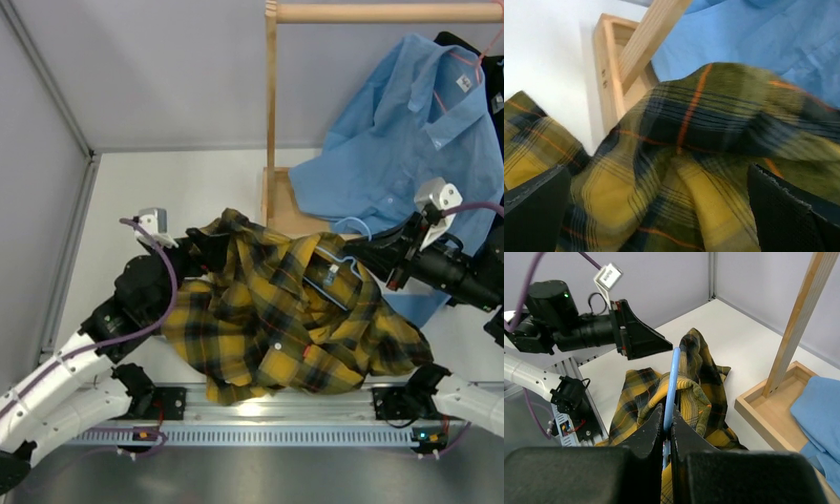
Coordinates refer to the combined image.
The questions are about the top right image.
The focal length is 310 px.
| estimated depth of the point at 810,67 | 58.4 cm. |
| the point at 641,162 depth | 22.2 cm. |
| farther from viewpoint the point at 713,27 vs the point at 580,54 | The point at 713,27. |
| measured depth of the point at 694,230 | 22.1 cm. |
| the point at 636,223 distance to camera | 23.9 cm. |
